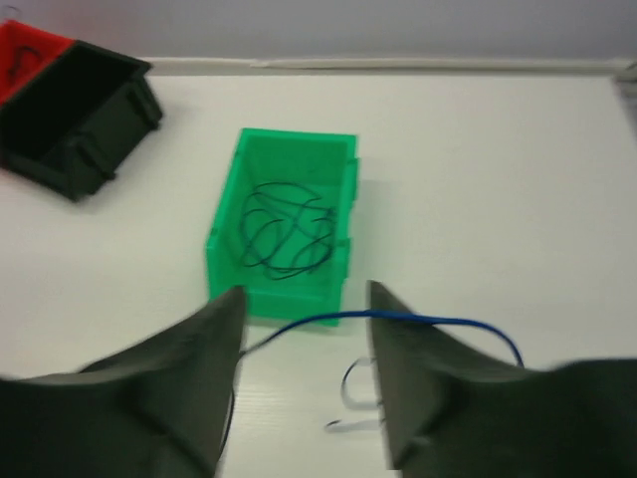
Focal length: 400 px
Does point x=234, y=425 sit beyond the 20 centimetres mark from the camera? Yes
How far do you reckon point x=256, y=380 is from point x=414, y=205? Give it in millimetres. I'd say 246 millimetres.
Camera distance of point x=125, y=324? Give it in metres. Roughly 0.388 metres.
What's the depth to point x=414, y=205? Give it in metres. About 0.437 metres from the camera.
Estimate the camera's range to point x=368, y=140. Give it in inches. Roughly 19.2 inches from the viewpoint.
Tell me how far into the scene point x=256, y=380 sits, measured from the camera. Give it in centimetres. It's about 35.5 centimetres away.
